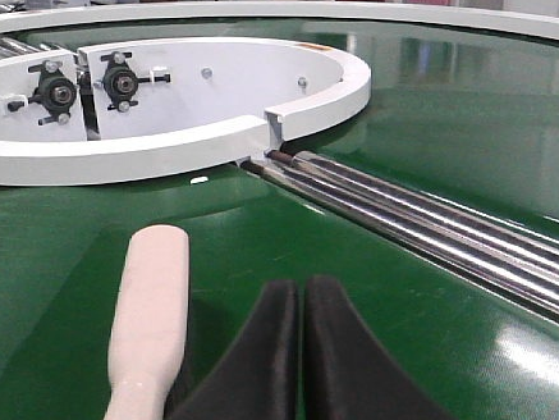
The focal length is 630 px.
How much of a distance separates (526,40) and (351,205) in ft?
2.836

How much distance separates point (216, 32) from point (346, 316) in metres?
1.438

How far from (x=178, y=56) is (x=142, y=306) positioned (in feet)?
2.870

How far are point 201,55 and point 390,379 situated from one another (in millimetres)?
1113

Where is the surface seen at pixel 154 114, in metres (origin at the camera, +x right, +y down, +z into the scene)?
(-0.230, -0.176, 1.161)

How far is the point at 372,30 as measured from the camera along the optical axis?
1.436 m

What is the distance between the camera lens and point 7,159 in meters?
0.620

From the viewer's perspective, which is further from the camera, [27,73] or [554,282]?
[27,73]

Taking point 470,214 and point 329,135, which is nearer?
point 470,214

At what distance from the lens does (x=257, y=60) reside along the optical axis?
3.657 ft

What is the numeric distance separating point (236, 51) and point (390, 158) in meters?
0.532

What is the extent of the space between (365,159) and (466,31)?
0.821 m

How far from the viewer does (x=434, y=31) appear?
138.6cm

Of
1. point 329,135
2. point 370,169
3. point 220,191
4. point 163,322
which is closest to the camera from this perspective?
point 163,322

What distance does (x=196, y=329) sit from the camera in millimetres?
420

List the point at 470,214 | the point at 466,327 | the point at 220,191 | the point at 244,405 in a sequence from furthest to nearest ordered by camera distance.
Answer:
the point at 220,191, the point at 470,214, the point at 466,327, the point at 244,405

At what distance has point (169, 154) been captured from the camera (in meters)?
0.632

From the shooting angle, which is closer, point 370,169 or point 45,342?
point 45,342

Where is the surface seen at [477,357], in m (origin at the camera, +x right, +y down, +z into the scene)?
(0.117, 0.087, 0.379)

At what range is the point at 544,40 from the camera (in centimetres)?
125.4

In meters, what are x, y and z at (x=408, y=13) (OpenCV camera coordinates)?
(0.316, -0.480, 1.510)

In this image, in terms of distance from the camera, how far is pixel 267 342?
0.093 m

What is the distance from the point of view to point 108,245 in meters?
0.525
